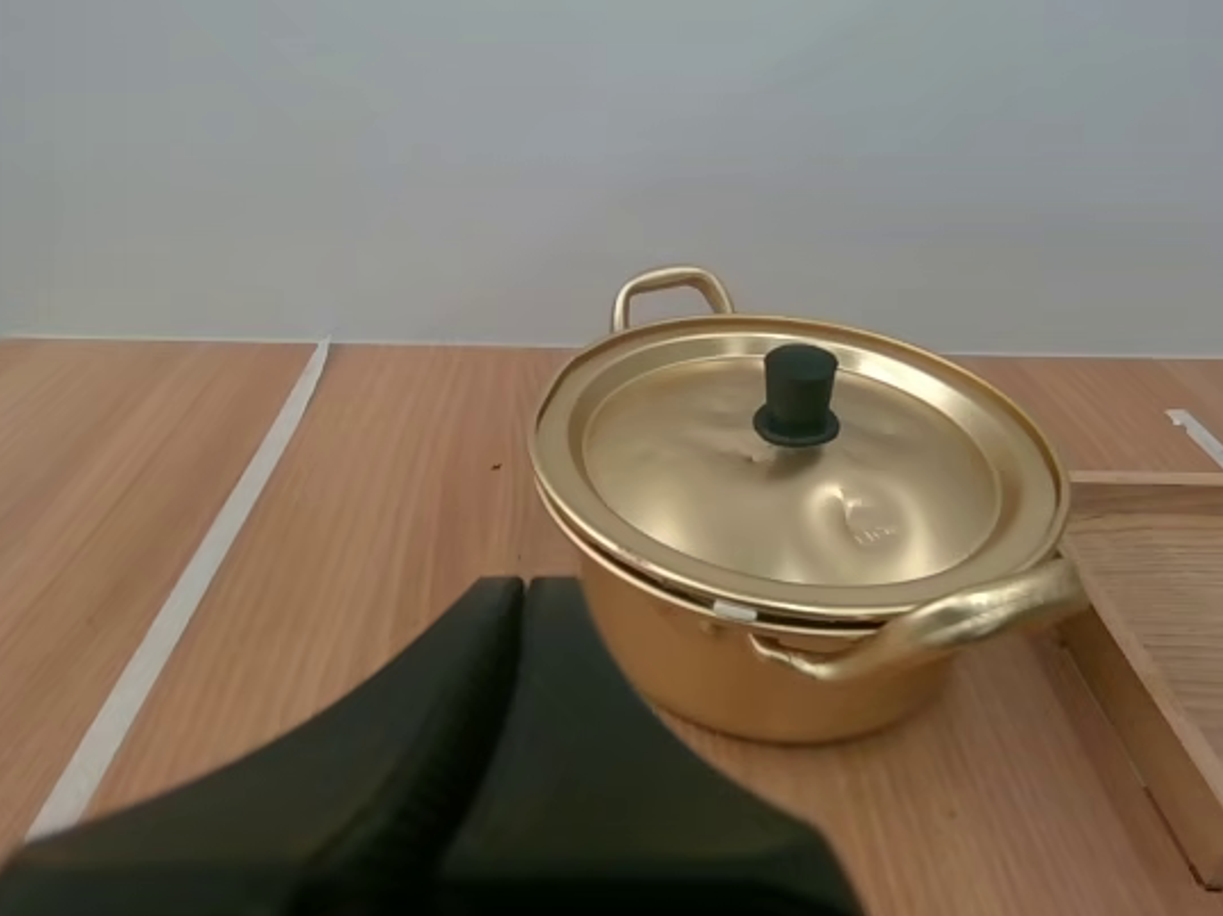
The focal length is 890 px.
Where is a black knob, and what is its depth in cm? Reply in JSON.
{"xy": [799, 398], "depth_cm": 27.2}
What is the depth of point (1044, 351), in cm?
50.3
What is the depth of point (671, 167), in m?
0.445
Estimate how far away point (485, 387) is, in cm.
45.6
